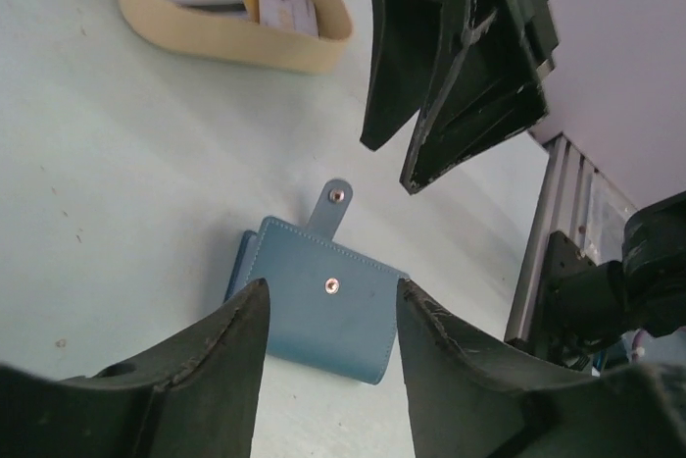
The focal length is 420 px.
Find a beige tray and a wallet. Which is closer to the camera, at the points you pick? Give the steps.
Beige tray: pixel (182, 29), depth ≈ 29.5 cm
Wallet: pixel (332, 286), depth ≈ 25.1 cm
Depths: 25.1 < 29.5
Answer: wallet
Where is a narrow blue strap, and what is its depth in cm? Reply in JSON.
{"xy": [335, 196], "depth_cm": 29.3}
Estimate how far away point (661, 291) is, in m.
0.313
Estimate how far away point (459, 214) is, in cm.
40.6
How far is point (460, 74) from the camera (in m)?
0.196
